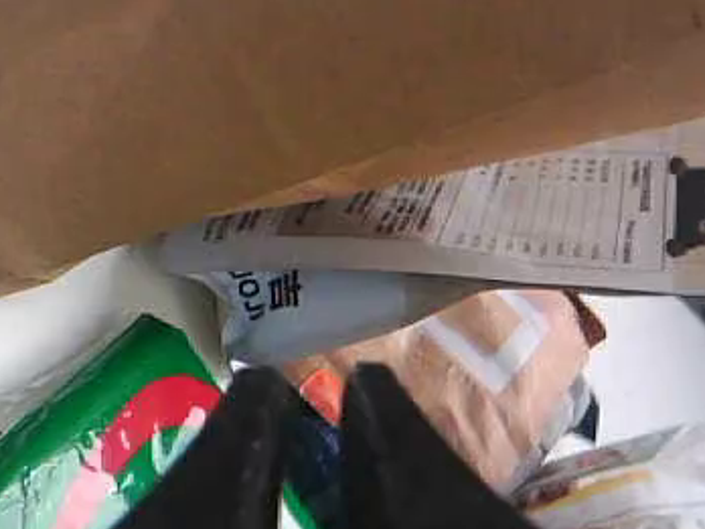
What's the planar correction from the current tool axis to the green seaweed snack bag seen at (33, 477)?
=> The in-plane displacement from the gripper axis to the green seaweed snack bag seen at (33, 477) amounts to 8 centimeters left and 10 centimeters down.
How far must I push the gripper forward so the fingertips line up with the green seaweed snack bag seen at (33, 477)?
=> That'd be 14 centimeters.
